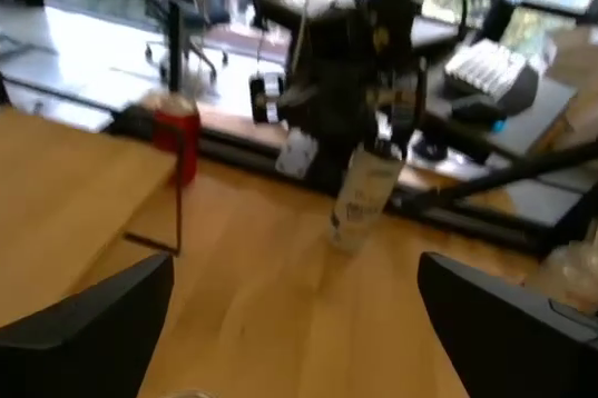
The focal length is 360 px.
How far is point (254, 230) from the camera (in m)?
0.50
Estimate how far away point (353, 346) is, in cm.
39.6
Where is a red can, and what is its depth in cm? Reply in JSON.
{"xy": [176, 115], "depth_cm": 47.0}
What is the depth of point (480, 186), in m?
0.51
